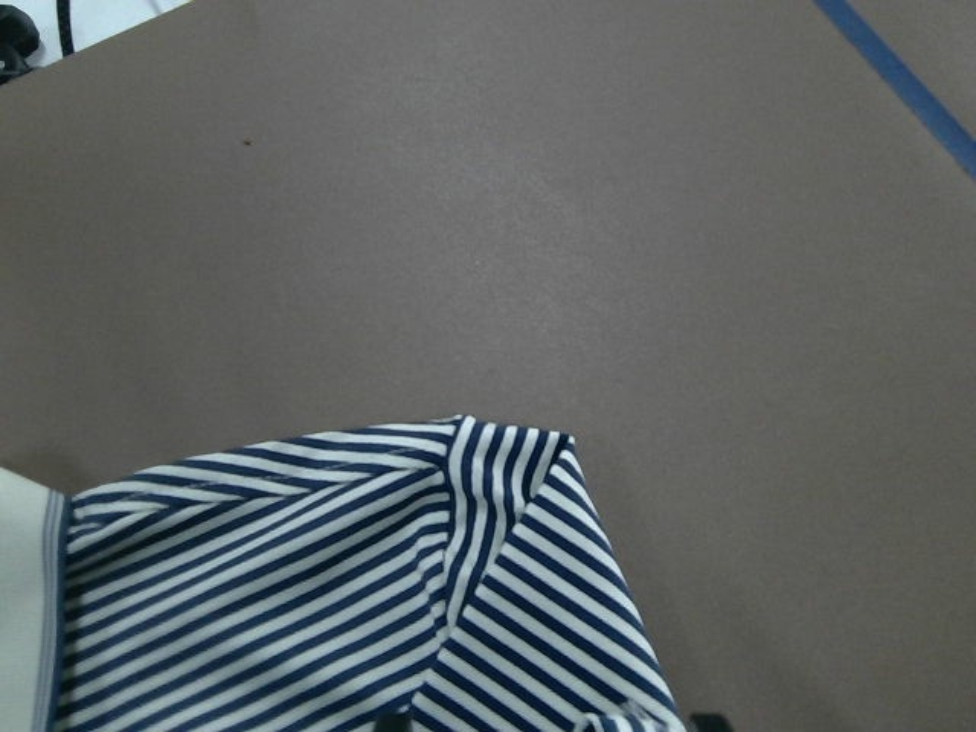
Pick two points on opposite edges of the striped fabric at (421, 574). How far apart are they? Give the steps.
Physical span ≈ 16.0 cm
Edge pixels: (66, 574), (619, 574)
Span in pixels = 619 − 66 = 553 px
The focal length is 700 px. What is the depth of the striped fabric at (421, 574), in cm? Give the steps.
Depth = focal length × physical span ÷ span in pixels = 700 × 16.0 ÷ 553 = 20.3 cm
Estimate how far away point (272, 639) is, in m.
0.199
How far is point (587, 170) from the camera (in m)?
0.246
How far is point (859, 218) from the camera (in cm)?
23.2
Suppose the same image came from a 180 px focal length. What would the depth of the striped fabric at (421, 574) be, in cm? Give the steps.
Depth = focal length × physical span ÷ span in pixels = 180 × 16.0 ÷ 553 = 5.2 cm
